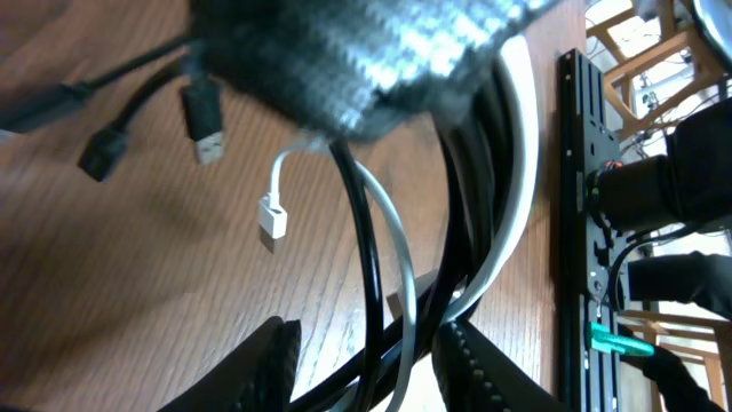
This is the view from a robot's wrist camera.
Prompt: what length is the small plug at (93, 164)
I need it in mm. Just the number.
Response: 26

